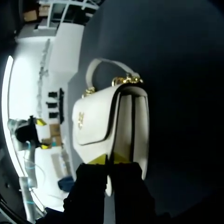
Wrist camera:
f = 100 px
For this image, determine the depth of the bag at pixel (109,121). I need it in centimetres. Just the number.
10.8
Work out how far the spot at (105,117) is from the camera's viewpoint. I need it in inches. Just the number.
4.4
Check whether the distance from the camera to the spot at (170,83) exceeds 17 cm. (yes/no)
no
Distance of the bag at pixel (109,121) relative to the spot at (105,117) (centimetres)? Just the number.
0.8
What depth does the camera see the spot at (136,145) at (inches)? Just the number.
5.1
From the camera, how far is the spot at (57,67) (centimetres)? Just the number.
37.1
